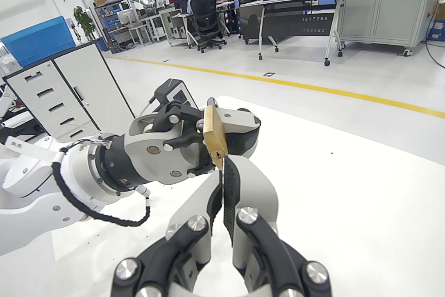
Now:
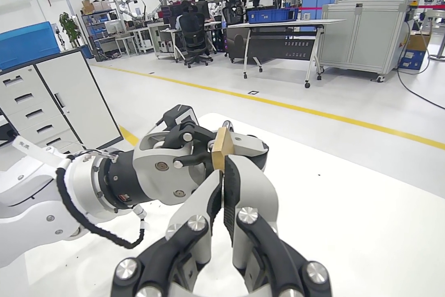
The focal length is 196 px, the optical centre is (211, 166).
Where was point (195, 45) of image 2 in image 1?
[207, 29]
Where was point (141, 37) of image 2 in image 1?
[153, 25]
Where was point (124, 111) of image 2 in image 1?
[140, 101]
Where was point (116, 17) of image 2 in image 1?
[128, 6]
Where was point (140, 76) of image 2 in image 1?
[154, 65]
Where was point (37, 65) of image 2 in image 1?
[55, 60]
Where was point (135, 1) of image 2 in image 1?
out of view
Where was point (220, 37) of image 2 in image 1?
[233, 18]
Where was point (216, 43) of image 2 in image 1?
[229, 24]
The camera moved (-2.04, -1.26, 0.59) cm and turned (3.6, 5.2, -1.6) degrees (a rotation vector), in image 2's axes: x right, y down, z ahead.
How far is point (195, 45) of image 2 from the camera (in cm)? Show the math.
Same point in image 1: (207, 29)
Lens distortion: small
Without the rotation = (207, 29) rotated by (-3.6, -5.2, 1.6) degrees = (193, 46)
Shift in x = 193 − 195 = -2 px, too small to triangulate
Depth by eye ≈ 407.7 cm
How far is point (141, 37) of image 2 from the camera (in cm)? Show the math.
Same point in image 1: (153, 25)
Lens distortion: small
Without the rotation = (153, 25) rotated by (-3.6, -5.2, 1.6) degrees = (140, 37)
Shift in x = 140 − 141 = -1 px, too small to triangulate
Depth by eye ≈ 519.1 cm
